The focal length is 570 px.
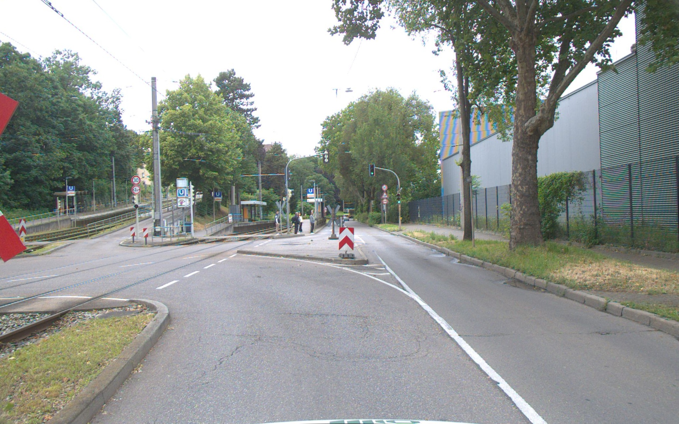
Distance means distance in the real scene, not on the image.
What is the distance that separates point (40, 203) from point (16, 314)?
223 feet

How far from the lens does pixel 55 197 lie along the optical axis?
7104 centimetres

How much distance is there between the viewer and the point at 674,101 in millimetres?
20320

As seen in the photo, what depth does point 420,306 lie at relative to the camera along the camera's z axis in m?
10.0

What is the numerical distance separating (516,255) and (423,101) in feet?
201

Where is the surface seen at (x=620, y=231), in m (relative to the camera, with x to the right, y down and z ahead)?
(9.53, 0.74, 19.74)

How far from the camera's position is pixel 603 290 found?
1078 centimetres

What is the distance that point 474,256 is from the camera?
64.3 ft

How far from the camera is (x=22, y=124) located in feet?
200

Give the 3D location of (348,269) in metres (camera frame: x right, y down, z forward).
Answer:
(0.10, 1.66, 16.35)

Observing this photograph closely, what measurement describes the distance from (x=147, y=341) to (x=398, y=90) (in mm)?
69404

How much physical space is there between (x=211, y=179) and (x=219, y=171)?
2.64 meters

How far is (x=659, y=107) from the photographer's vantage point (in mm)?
21256

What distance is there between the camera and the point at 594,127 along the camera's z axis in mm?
27641

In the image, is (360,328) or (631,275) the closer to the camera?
(360,328)

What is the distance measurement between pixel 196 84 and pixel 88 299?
48.5 m

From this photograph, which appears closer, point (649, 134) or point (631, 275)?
point (631, 275)

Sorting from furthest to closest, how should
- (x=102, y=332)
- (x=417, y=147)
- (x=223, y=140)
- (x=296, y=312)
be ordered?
(x=417, y=147), (x=223, y=140), (x=296, y=312), (x=102, y=332)

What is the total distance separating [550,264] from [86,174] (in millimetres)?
72222

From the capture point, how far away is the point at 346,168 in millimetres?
77732

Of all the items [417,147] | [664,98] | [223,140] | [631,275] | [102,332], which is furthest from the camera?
[417,147]

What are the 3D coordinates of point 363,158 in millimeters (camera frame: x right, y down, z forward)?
(2096, -5387, 64677)

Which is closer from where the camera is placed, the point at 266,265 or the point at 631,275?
the point at 631,275
